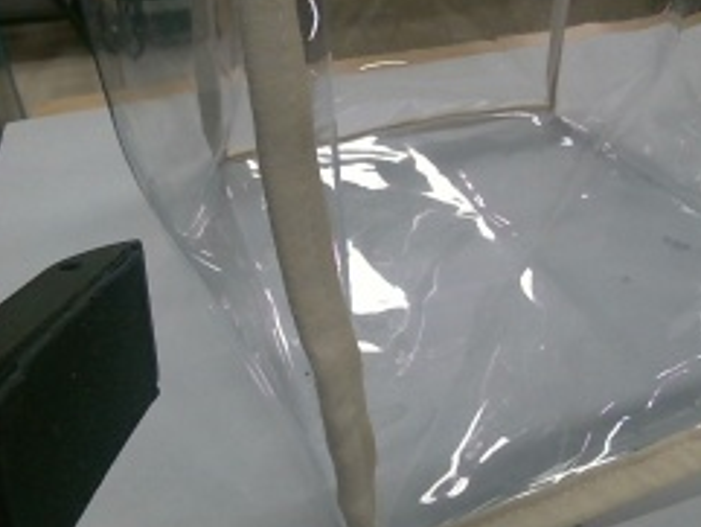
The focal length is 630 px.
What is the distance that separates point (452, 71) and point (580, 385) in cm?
32.6

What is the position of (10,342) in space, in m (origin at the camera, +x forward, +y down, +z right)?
(0.068, 0.008, -0.036)

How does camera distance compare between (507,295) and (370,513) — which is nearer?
(370,513)

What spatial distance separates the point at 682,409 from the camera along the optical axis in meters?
0.18

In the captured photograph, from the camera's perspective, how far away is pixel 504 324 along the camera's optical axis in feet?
0.71

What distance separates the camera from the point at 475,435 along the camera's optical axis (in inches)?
7.04

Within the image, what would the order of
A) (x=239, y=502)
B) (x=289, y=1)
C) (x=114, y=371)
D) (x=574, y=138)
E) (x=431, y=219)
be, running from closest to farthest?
(x=114, y=371)
(x=289, y=1)
(x=239, y=502)
(x=431, y=219)
(x=574, y=138)

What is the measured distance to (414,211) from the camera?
0.28 meters

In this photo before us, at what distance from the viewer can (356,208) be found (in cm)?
28.8

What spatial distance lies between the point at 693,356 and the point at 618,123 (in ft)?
0.69

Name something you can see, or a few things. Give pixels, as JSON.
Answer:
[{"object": "clear bag", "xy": [519, 269]}]

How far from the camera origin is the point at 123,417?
8.7 centimetres

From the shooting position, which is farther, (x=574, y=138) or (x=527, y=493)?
(x=574, y=138)

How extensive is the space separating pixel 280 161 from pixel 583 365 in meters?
0.13

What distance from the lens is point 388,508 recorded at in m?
0.16

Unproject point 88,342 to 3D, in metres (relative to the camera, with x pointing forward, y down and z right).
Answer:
(0.078, 0.010, -0.032)

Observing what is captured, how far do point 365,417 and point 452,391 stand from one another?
0.230 ft

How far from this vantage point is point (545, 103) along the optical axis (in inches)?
15.85
